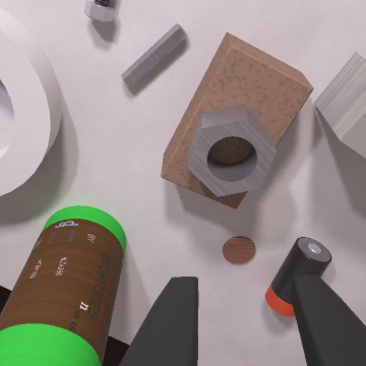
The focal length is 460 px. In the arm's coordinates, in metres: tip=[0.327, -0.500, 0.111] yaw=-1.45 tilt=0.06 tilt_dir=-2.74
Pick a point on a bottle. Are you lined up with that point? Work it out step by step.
Bottle: at (62, 295)
Spot straight below the gripper: (221, 125)
Gap right in the picture ≈ -0.081 m
Gap up in the picture ≈ -0.067 m
Picture right, in the arm's axes = (cos(yaw), sin(yaw)) = (cos(-1.45), sin(-1.45)) = (0.121, -0.993)
Picture up, in the arm's axes = (-sin(yaw), cos(yaw)) = (0.993, 0.121)
Move = gap right × picture right + gap up × picture up = -0.081 × (0.121, -0.993) + (-0.067) × (0.993, 0.121) = (-0.076, 0.072) m
New position = tip + move = (0.327, -0.500) + (-0.076, 0.072) = (0.251, -0.428) m
Length of the move = √((-0.076)² + 0.072²) = 0.105 m
Lined up (within 0.02 m)? 0.105 ≥ 0.02, so no
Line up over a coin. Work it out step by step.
Coin: at (239, 249)
Spot straight below the gripper: (221, 125)
Gap right in the picture ≈ 0.014 m
Gap up in the picture ≈ -0.102 m
Picture right, in the arm's axes = (cos(yaw), sin(yaw)) = (cos(-1.45), sin(-1.45)) = (0.121, -0.993)
Picture up, in the arm's axes = (-sin(yaw), cos(yaw)) = (0.993, 0.121)
Move = gap right × picture right + gap up × picture up = 0.014 × (0.121, -0.993) + (-0.102) × (0.993, 0.121) = (-0.100, -0.026) m
New position = tip + move = (0.327, -0.500) + (-0.100, -0.026) = (0.227, -0.526) m
Length of the move = √((-0.100)² + (-0.026)²) = 0.103 m
Already lined up (within 0.02 m)? 0.103 ≥ 0.02, so no
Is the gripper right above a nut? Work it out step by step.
Nut: at (237, 171)
Spot straight below the gripper: (221, 125)
Gap right in the picture ≈ 0.008 m
Gap up in the picture ≈ -0.021 m
Picture right, in the arm's axes = (cos(yaw), sin(yaw)) = (cos(-1.45), sin(-1.45)) = (0.121, -0.993)
Picture up, in the arm's axes = (-sin(yaw), cos(yaw)) = (0.993, 0.121)
Move = gap right × picture right + gap up × picture up = 0.008 × (0.121, -0.993) + (-0.021) × (0.993, 0.121) = (-0.020, -0.010) m
New position = tip + move = (0.327, -0.500) + (-0.020, -0.010) = (0.307, -0.510) m
Length of the move = √((-0.020)² + (-0.010)²) = 0.022 m
Lined up (within 0.02 m)? 0.022 ≥ 0.02, so no
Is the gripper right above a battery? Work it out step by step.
Battery: at (296, 263)
Spot straight below the gripper: (221, 125)
Gap right in the picture ≈ 0.049 m
Gap up in the picture ≈ -0.101 m
Picture right, in the arm's axes = (cos(yaw), sin(yaw)) = (cos(-1.45), sin(-1.45)) = (0.121, -0.993)
Picture up, in the arm's axes = (-sin(yaw), cos(yaw)) = (0.993, 0.121)
Move = gap right × picture right + gap up × picture up = 0.049 × (0.121, -0.993) + (-0.101) × (0.993, 0.121) = (-0.094, -0.061) m
New position = tip + move = (0.327, -0.500) + (-0.094, -0.061) = (0.233, -0.561) m
Length of the move = √((-0.094)² + (-0.061)²) = 0.112 m
Lined up (within 0.02 m)? 0.112 ≥ 0.02, so no
